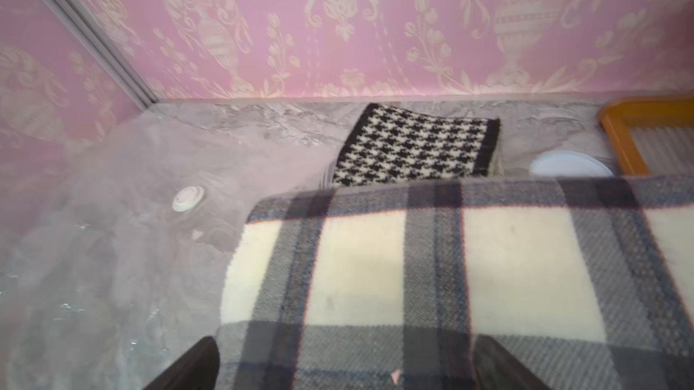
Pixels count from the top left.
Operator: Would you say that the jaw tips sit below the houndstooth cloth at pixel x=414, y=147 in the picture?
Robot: Yep.
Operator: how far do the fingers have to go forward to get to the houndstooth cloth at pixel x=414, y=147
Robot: The houndstooth cloth: 321 millimetres.
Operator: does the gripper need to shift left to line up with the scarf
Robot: Nope
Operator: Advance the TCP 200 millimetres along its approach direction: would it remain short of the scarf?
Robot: Nope
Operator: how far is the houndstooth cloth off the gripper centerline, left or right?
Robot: Something like 104 millimetres right.
